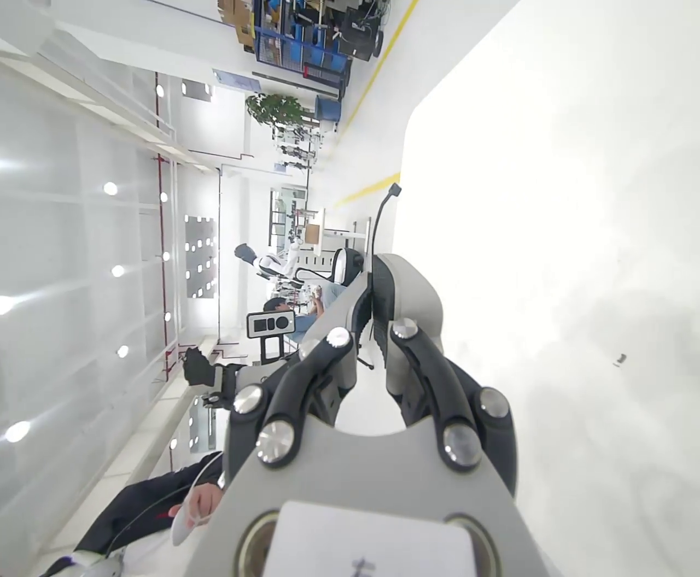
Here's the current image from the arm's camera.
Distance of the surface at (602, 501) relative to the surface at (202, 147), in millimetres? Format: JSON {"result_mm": 7783}
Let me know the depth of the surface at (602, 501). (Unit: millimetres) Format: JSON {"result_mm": 193}
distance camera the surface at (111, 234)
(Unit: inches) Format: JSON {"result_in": 171.8}
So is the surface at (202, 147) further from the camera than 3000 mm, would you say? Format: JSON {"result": true}
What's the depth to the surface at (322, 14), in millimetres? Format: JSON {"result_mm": 2939}
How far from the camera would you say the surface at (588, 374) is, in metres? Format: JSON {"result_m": 0.208}
